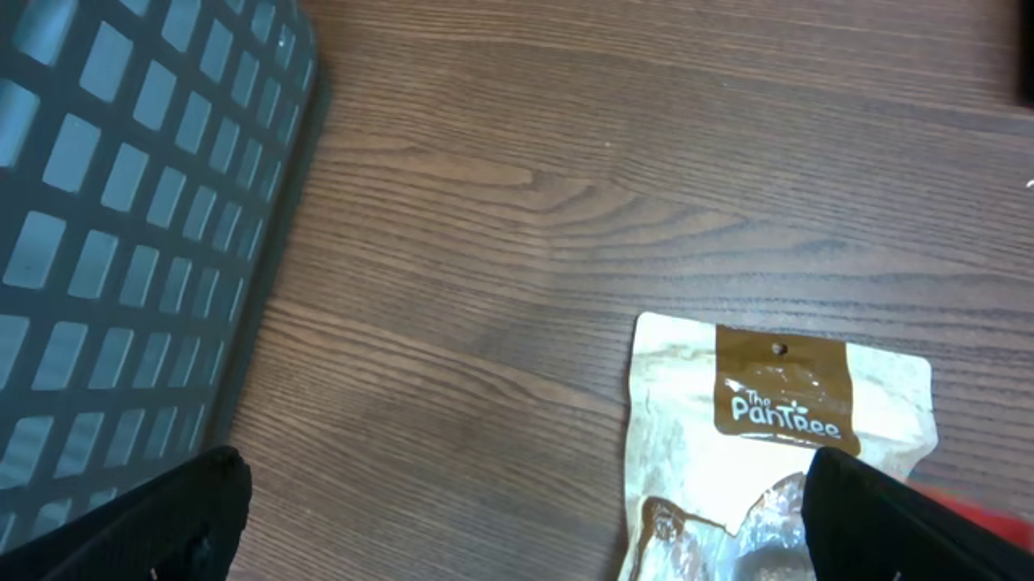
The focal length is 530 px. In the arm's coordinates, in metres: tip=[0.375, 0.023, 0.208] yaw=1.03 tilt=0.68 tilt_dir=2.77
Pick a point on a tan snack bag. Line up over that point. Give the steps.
Tan snack bag: at (748, 396)
Where the gripper would land: (568, 428)
Error right in the picture ≈ 0.098 m
Error up in the picture ≈ 0.018 m
Picture right, in the arm's axes = (cos(yaw), sin(yaw)) = (cos(1.03), sin(1.03)) = (0.515, 0.857)
Picture up, in the arm's axes = (-sin(yaw), cos(yaw)) = (-0.857, 0.515)
Move = error right × picture right + error up × picture up = 0.098 × (0.515, 0.857) + 0.018 × (-0.857, 0.515) = (0.035, 0.093) m
New position = tip + move = (0.375, 0.023) + (0.035, 0.093) = (0.410, 0.116) m
Distance to move = √(0.035² + 0.093²) = 0.099 m
Already lined up (within 0.02 m)? 0.099 ≥ 0.02, so no
